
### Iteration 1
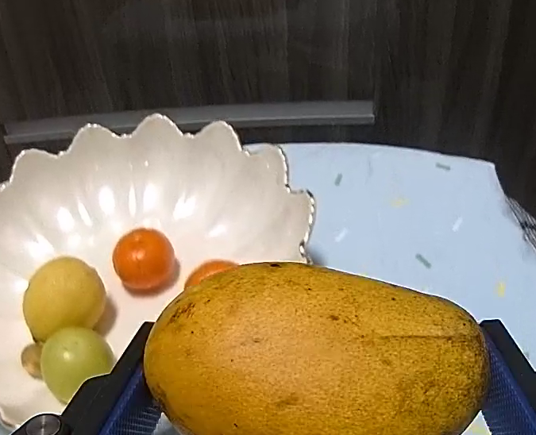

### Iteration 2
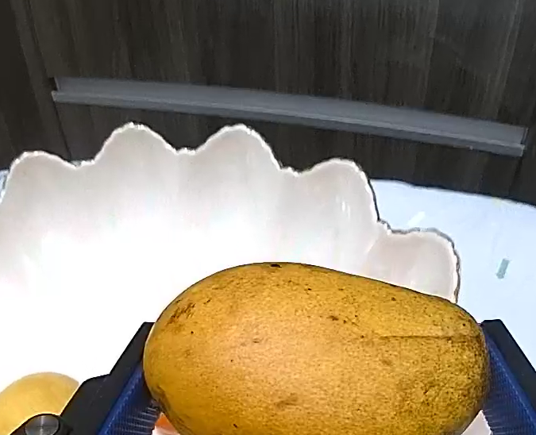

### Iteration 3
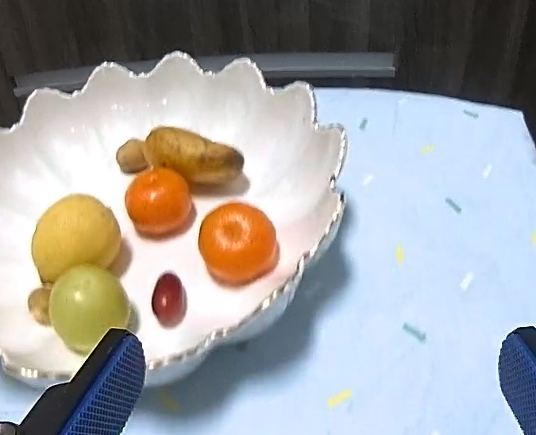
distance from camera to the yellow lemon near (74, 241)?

Maybe 274 mm.

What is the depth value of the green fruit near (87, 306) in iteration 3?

I'd estimate 247 mm.

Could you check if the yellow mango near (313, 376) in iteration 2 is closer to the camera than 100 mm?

Yep.

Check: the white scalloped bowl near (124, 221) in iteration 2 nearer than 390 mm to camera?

Yep.

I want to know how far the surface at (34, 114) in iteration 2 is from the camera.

Depth: 635 mm.

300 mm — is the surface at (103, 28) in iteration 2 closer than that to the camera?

Nope.

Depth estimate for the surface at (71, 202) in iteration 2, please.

Depth: 260 mm.

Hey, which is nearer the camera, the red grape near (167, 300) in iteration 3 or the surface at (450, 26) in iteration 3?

The red grape near (167, 300) in iteration 3, it seems.

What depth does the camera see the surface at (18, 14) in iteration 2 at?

523 mm from the camera.

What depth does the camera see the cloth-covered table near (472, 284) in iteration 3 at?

285 mm.

